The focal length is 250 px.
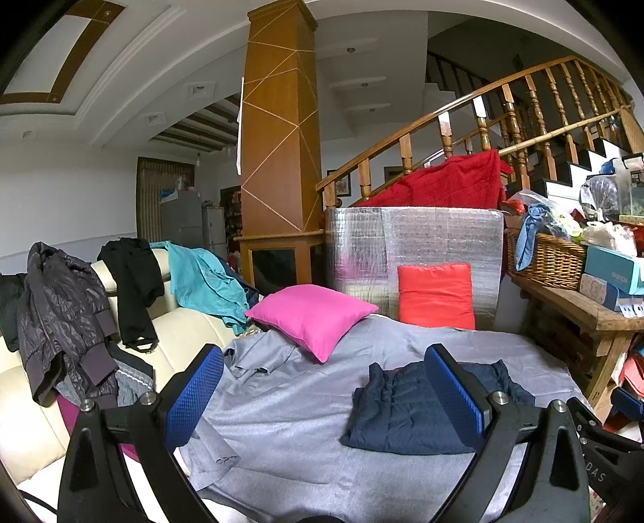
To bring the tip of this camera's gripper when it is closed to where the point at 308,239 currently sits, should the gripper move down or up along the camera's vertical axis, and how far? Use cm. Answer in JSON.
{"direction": "up", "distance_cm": 21.4}

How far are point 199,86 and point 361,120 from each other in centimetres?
301.7

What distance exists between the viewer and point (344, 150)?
4.557 meters

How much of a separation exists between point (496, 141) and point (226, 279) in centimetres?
357.6

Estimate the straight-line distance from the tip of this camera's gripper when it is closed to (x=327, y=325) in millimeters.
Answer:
748

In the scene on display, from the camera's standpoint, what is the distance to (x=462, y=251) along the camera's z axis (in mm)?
1171

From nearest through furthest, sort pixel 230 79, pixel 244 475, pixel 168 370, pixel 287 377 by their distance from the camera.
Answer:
pixel 244 475 → pixel 168 370 → pixel 287 377 → pixel 230 79

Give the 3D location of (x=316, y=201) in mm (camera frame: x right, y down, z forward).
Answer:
(-34, -426, 1393)

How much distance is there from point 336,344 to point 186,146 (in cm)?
496.6

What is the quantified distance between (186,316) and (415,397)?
79.3 centimetres

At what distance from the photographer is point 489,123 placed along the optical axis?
6.251 ft

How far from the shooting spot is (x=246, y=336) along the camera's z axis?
954 millimetres

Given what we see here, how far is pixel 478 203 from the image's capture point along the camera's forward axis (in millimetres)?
1084

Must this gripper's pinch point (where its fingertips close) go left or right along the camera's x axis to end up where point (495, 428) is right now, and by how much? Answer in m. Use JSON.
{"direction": "right", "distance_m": 0.056}

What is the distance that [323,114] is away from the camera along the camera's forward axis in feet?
11.943

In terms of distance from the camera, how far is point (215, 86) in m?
2.208

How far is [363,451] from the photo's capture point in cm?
43.9

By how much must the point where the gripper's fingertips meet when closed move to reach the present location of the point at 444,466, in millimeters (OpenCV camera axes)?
(256, 366, 219)

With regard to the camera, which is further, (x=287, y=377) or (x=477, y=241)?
(x=477, y=241)

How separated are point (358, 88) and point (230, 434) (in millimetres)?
4049

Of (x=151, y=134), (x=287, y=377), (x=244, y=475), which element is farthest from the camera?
(x=151, y=134)

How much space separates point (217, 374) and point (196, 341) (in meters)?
0.781

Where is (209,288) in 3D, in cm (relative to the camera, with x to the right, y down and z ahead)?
(-48.5, 6.1, 99.3)

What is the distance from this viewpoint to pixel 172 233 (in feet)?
13.264

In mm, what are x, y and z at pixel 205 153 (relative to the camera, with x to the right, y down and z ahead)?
(-2655, -2772, 4689)

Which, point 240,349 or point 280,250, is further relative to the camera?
point 280,250

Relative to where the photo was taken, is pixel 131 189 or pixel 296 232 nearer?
pixel 296 232
